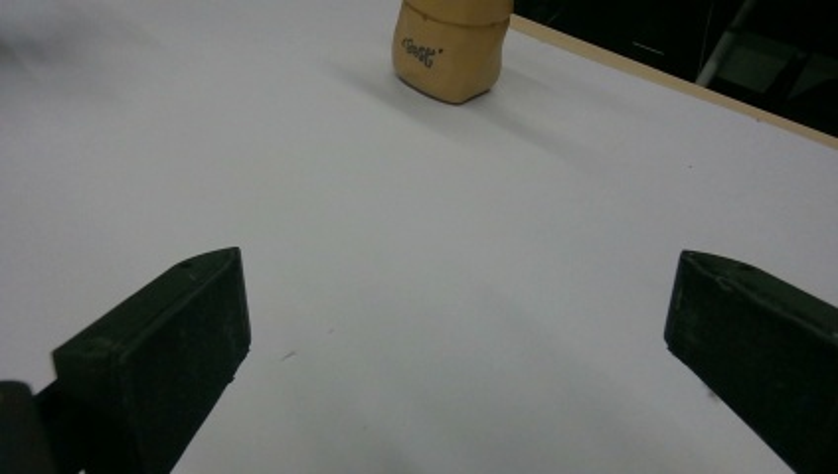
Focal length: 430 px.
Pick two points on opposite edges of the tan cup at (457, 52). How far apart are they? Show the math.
Real size ~ 8.1 cm
Endpoints: (392, 52), (501, 52)
Apparent size = 501 - 392 = 109 px
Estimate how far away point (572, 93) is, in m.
0.350
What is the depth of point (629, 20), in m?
1.685
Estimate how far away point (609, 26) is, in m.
1.733
